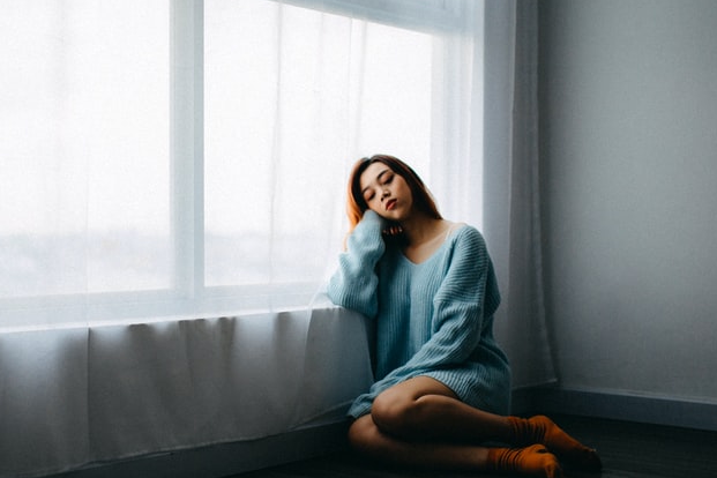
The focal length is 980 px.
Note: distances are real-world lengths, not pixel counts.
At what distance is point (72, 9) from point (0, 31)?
0.19m

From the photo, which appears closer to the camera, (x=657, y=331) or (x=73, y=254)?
(x=73, y=254)

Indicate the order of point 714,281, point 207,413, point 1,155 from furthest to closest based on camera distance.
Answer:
point 714,281 → point 207,413 → point 1,155

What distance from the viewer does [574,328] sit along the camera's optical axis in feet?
12.2

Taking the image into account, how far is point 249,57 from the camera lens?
8.57 feet

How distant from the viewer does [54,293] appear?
6.93 ft

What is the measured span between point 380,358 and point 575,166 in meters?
1.26

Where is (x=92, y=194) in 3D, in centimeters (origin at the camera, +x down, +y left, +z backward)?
(-10, 61, -222)

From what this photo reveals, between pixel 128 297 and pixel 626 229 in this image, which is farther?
pixel 626 229

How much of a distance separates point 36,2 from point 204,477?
126 centimetres

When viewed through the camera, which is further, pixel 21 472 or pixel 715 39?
pixel 715 39

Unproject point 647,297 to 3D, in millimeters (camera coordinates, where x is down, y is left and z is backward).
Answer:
(207, -1013, -3565)

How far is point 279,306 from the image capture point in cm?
273

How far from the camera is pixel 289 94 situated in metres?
2.72

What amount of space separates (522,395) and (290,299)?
1268mm

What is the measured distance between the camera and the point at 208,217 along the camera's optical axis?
250 cm

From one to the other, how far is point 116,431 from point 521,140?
2064 millimetres

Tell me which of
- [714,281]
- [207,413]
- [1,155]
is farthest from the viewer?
[714,281]

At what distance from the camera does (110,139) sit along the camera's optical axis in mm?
2260

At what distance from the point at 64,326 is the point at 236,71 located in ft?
2.77

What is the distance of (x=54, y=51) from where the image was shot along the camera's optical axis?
2.12 m

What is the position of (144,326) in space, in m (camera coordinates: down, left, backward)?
(0.21, 0.52, -2.33)

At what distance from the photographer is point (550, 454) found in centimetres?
257
